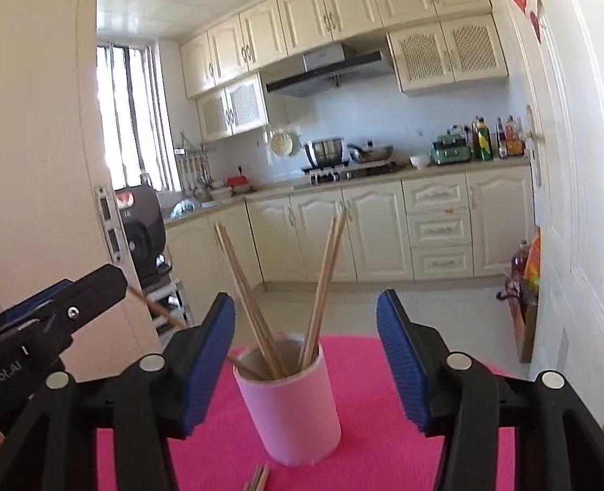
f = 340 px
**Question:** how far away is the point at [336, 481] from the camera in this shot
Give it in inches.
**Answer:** That's 9.3 inches.

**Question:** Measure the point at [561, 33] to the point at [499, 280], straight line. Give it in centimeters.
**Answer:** approx 176.5 centimeters

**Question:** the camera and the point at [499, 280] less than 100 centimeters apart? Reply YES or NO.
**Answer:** NO

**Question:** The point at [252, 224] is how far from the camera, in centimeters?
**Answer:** It's about 255.1 centimeters away.

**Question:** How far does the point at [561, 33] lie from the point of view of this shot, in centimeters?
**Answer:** Close to 33.7 centimeters.

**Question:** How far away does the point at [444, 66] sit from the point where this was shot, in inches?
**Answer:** 69.2 inches.

